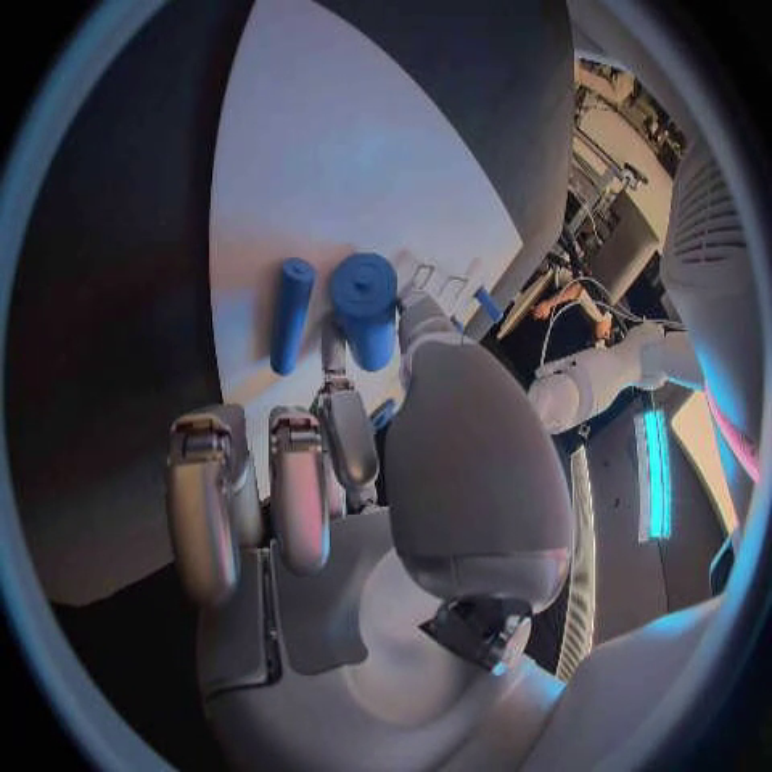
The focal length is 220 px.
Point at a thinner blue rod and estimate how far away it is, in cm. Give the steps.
Position in the image: (290, 316)
Edges: (283, 375), (299, 259)
Apparent size = √((299 − 283)² + (375 − 259)²) = 117 px
True size ≈ 4.7 cm
Distance = focal length × true size ÷ apparent size = 220 × 4.7 ÷ 117 = 8.8 cm
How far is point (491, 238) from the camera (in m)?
0.197
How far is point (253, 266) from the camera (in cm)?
7.3
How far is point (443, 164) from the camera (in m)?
0.096
